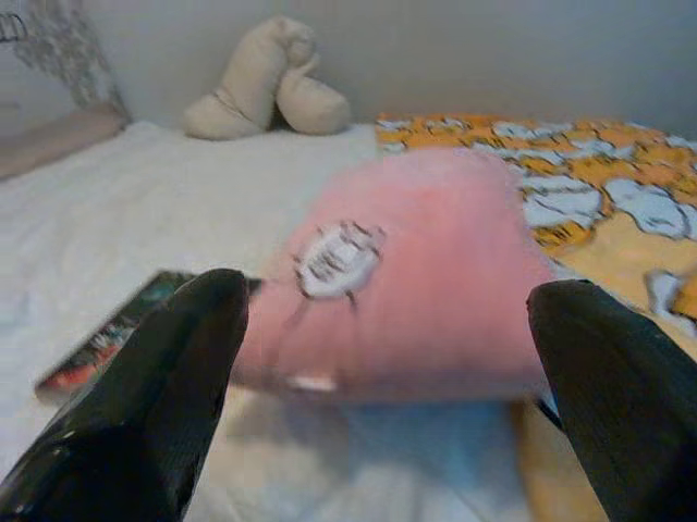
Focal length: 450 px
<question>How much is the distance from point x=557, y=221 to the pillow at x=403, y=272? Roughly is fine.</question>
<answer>I get 19 inches.</answer>
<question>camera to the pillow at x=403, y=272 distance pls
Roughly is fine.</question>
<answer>11 inches or so.</answer>
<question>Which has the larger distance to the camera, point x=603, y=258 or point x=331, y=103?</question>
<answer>Point x=331, y=103 is the more distant one.</answer>
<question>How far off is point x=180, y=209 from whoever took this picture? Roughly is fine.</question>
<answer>Approximately 30 inches.</answer>
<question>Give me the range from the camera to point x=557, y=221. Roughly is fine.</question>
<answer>Maybe 26 inches.</answer>
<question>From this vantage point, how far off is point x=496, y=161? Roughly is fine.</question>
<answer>About 17 inches.</answer>
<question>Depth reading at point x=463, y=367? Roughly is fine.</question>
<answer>The camera is 10 inches from point x=463, y=367.</answer>
